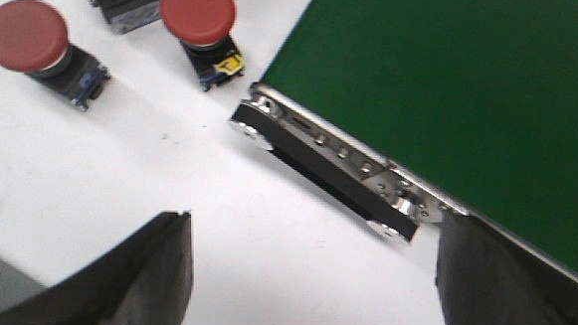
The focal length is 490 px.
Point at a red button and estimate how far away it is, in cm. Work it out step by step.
Location: (34, 35)
Opposite edges: (34, 0), (34, 71)
Apparent size = 71 − 0 = 71 px
Actual size ≈ 3.7 cm
Distance from the camera = focal length × actual size / apparent size = 490 × 3.7 / 71 = 25.5 cm
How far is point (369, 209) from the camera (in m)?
0.267
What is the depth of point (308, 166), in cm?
25.5
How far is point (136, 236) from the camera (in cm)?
10.0
